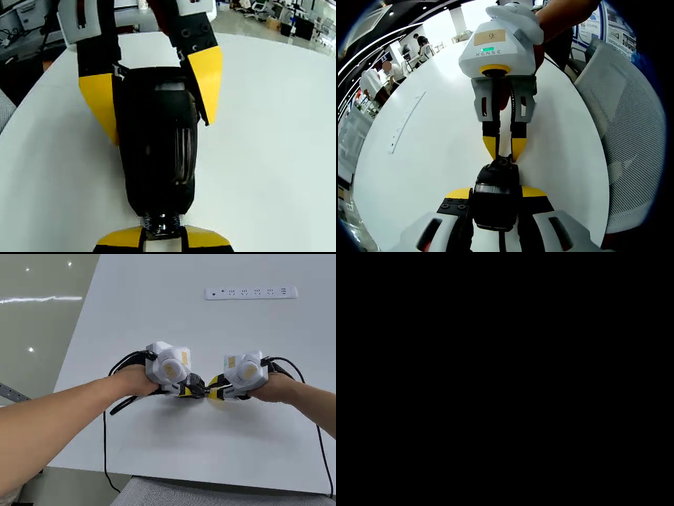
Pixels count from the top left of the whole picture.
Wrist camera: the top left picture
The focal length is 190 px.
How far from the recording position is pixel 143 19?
825 mm

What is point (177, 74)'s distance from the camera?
0.372 feet

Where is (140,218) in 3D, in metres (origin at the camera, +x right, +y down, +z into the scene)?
(-0.020, 0.069, 0.129)

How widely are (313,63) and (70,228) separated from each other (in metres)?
0.587

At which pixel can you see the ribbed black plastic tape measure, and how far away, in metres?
(155,146), 0.101 metres

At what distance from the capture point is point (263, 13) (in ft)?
12.369

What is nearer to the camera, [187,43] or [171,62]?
[187,43]

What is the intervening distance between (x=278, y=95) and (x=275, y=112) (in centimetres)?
4.9

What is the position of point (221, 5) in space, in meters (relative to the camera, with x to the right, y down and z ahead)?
(1.515, -3.358, 4.402)

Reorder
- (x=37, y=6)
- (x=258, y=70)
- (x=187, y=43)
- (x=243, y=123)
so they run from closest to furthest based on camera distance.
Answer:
(x=187, y=43), (x=243, y=123), (x=258, y=70), (x=37, y=6)

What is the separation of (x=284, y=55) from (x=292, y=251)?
42.9 centimetres

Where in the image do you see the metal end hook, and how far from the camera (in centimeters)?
(161, 226), 10.7 centimeters

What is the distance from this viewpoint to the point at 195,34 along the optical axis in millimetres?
102

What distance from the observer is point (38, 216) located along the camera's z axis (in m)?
0.121

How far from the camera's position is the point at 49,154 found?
6.70 inches

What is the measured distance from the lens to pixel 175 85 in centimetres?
10.7

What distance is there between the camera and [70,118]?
0.690 feet

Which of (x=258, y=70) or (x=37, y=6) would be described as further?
(x=37, y=6)

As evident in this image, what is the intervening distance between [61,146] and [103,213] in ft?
0.299
